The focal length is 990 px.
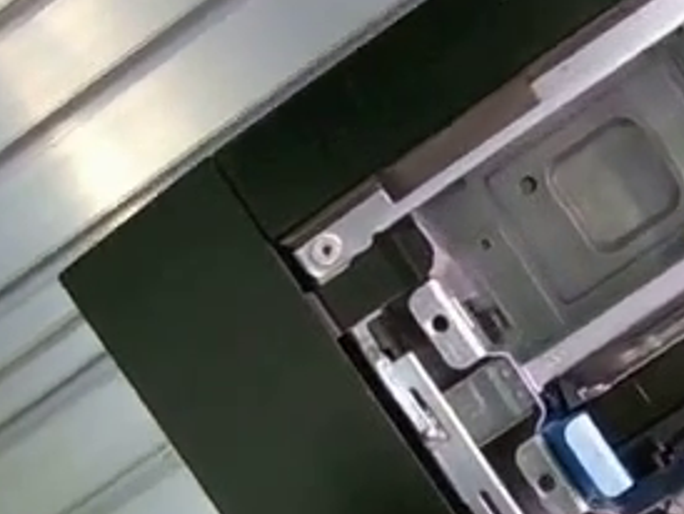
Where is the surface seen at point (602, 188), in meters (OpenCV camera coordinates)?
(0.088, -0.023, 0.329)

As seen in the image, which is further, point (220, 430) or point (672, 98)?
point (672, 98)

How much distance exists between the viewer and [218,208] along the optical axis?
0.579 ft

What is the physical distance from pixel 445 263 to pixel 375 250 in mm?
31

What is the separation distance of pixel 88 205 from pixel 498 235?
0.14 meters

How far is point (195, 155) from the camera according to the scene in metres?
0.36

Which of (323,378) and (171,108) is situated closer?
(323,378)

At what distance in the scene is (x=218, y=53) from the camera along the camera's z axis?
360mm

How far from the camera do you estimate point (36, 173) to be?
0.37 metres

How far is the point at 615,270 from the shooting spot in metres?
0.33

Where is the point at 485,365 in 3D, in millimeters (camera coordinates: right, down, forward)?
(28, 21, 187)

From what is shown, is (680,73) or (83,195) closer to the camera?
(680,73)

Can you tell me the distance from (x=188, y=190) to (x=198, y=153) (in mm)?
186

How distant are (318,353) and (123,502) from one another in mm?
215

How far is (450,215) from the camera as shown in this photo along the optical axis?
1.103 feet

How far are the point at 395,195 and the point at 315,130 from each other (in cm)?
1.8

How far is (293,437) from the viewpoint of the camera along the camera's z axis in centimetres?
17.3

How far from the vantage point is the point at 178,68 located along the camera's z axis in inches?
14.27

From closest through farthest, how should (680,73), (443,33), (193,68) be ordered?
(443,33)
(680,73)
(193,68)

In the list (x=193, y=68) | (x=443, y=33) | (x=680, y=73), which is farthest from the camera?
(x=193, y=68)

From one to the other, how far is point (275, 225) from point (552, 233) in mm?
177

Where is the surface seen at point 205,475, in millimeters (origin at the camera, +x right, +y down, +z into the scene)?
(-24, 39, 176)

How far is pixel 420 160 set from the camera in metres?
0.18
